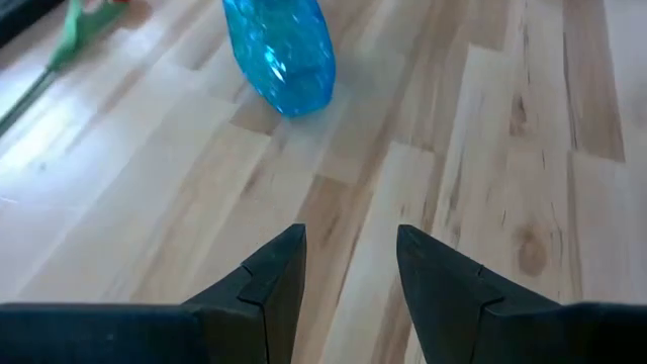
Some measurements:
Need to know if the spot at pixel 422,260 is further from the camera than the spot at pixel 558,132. No.
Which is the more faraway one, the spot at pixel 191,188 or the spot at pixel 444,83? The spot at pixel 444,83.
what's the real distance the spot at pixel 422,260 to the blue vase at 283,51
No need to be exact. Approx. 189 millimetres.
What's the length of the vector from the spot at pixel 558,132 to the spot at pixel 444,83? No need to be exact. Approx. 101 millimetres.
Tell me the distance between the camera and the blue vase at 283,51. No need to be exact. Approx. 227 millimetres.
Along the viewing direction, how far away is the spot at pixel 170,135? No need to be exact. Approx. 256 millimetres.
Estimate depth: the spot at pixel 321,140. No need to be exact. Approx. 258 millimetres.
